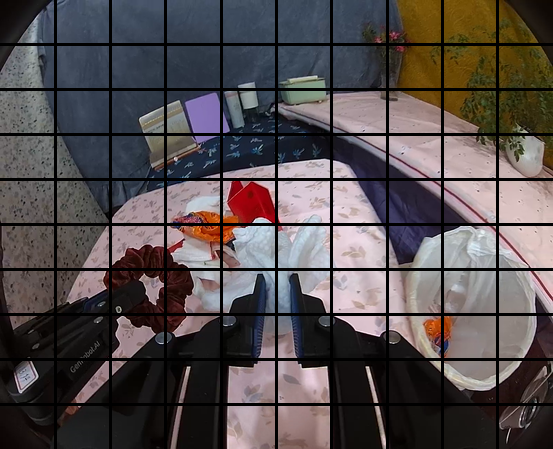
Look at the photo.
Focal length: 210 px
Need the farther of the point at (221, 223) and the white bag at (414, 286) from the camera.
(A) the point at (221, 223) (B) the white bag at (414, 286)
(A) the point at (221, 223)
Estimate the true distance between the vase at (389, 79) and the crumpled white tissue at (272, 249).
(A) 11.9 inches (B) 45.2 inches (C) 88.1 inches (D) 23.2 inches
(B) 45.2 inches
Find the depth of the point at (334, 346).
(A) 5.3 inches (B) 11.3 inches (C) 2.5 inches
(C) 2.5 inches
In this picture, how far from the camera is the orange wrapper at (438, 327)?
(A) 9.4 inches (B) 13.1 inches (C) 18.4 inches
(B) 13.1 inches
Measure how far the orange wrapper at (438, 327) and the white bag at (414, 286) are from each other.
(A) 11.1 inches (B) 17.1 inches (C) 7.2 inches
(A) 11.1 inches
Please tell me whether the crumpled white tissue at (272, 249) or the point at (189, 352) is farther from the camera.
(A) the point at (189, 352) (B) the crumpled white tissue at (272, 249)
(B) the crumpled white tissue at (272, 249)
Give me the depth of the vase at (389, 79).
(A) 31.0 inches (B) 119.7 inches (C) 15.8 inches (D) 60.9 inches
(A) 31.0 inches
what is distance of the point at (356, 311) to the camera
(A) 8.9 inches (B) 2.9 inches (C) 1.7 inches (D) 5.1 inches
(A) 8.9 inches
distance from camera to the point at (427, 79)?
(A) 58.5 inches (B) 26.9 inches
(B) 26.9 inches
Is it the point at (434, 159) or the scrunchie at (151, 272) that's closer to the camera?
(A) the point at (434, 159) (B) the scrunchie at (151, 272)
(B) the scrunchie at (151, 272)
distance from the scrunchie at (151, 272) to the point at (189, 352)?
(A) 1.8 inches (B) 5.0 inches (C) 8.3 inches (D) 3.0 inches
(B) 5.0 inches
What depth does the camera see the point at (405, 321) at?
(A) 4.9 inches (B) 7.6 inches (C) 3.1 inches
(B) 7.6 inches
